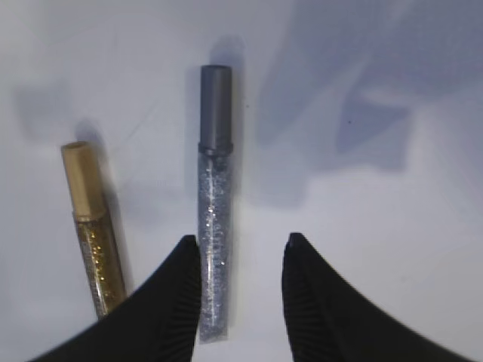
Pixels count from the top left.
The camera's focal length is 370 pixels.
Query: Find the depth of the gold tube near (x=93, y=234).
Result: It's 16 cm away.
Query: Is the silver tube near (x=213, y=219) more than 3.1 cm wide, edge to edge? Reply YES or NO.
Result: NO
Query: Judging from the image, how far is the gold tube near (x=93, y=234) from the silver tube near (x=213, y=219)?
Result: Somewhere around 5 cm.
